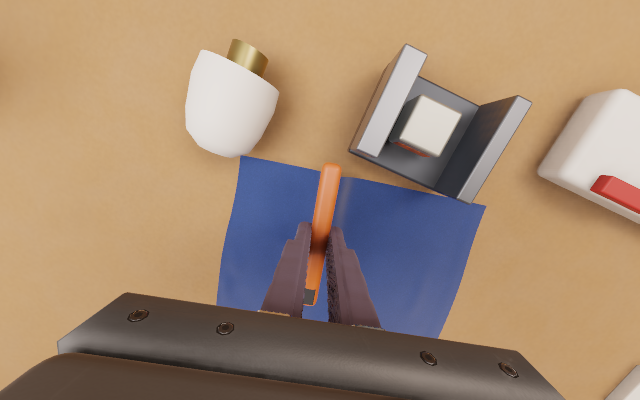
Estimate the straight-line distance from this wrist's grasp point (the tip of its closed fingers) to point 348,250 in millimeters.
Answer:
53

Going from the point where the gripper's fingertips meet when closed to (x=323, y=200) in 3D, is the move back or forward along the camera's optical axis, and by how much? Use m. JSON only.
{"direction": "back", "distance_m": 0.024}

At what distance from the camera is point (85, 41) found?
0.228 m

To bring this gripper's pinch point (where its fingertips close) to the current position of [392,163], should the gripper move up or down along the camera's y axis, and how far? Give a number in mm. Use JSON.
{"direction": "up", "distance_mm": 70}

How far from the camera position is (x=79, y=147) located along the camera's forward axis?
251mm

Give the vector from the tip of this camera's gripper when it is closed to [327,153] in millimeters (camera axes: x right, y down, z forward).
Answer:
(9, -84, 43)

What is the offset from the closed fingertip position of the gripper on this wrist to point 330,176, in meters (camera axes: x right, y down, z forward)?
(0.009, -0.052, -0.028)

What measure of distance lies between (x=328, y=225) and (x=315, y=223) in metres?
0.011

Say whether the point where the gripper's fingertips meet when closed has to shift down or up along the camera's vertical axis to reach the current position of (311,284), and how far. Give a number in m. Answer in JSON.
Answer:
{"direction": "down", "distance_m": 0.041}

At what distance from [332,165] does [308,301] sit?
12.2cm

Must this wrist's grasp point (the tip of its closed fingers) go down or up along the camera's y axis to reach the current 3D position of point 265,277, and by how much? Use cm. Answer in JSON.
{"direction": "down", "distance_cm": 6.4}

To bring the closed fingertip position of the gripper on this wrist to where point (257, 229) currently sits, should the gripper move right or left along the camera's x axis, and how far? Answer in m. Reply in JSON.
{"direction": "left", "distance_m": 0.073}

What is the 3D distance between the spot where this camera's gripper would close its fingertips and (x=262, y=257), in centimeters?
10.6

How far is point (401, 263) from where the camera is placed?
27.6 centimetres

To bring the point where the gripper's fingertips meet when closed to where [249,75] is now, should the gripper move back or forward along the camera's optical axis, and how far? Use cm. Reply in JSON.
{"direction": "back", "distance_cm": 3.3}

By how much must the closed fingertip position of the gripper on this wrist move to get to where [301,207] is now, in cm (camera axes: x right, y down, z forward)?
(-2.0, -2.4, 5.6)

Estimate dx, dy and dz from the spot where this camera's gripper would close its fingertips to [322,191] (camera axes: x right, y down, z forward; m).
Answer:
(0.003, -0.040, -0.025)

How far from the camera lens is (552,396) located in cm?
6.0

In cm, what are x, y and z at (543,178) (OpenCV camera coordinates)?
(24.8, -2.4, 25.2)

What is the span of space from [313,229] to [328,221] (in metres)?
0.014
